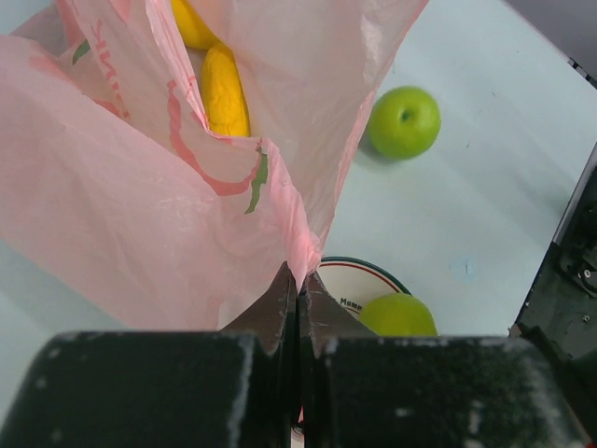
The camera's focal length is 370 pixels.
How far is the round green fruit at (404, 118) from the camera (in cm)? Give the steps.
Physical size ≈ 7.3 cm
Edges: (404, 87), (404, 158)
Apparent size = 158 - 87 = 71 px
Depth = focal length × physical size / apparent size = 370 × 7.3 / 71 = 38.0 cm
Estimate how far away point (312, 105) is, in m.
0.331
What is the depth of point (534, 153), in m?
0.499
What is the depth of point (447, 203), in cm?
43.7
